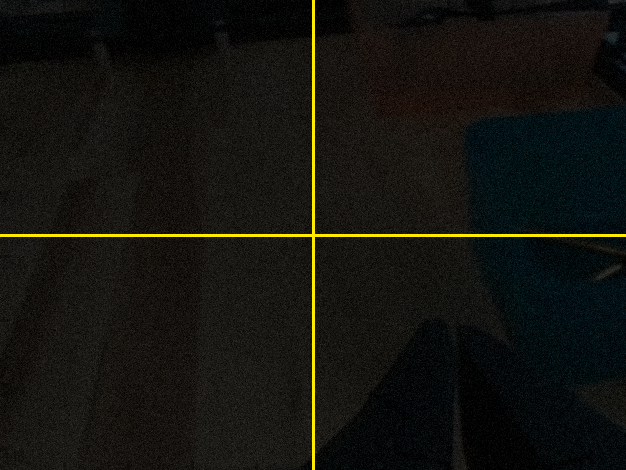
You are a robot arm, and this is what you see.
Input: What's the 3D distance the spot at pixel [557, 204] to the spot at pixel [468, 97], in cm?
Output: 15.2
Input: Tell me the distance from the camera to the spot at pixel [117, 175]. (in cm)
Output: 40.9
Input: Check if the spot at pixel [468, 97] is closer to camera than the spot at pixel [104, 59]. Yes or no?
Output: yes
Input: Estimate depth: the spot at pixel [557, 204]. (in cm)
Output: 30.8
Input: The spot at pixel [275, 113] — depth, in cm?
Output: 46.0
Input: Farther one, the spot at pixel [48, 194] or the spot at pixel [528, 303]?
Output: spot at pixel [48, 194]
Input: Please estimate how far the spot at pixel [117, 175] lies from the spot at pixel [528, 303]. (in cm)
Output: 28.9
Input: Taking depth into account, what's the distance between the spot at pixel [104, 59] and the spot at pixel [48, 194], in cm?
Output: 20.7
